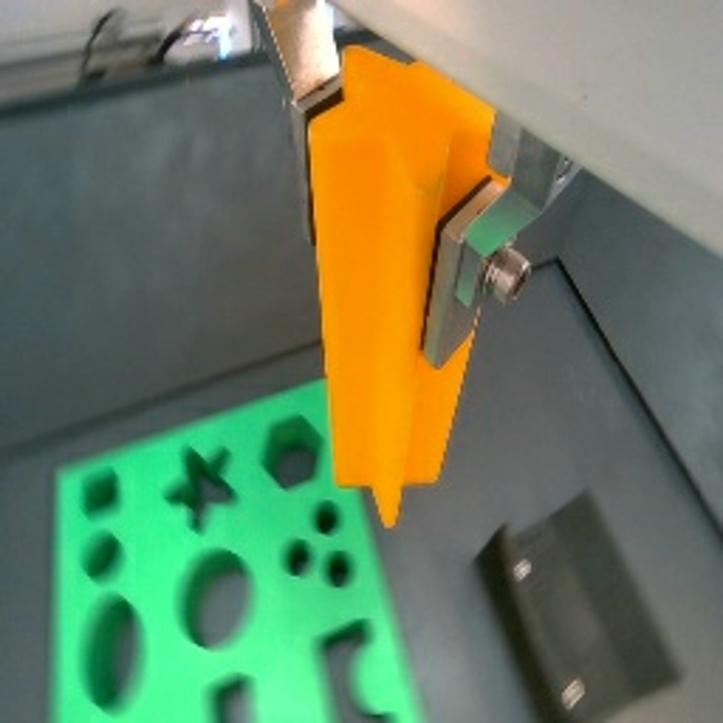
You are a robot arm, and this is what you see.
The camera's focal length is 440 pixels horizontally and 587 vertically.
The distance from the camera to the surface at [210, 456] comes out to 37.0 centimetres.
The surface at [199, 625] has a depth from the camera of 35.3 centimetres.
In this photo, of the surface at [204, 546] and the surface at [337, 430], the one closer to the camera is the surface at [337, 430].
